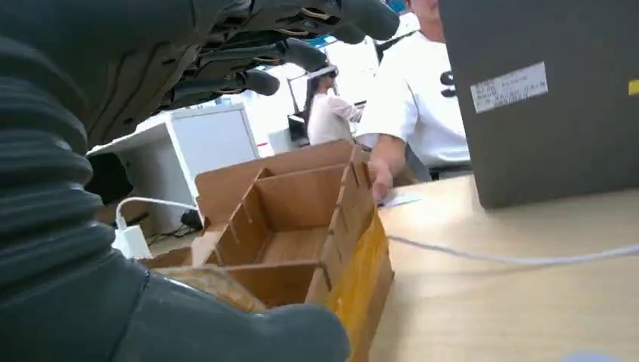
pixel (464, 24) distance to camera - 0.355m
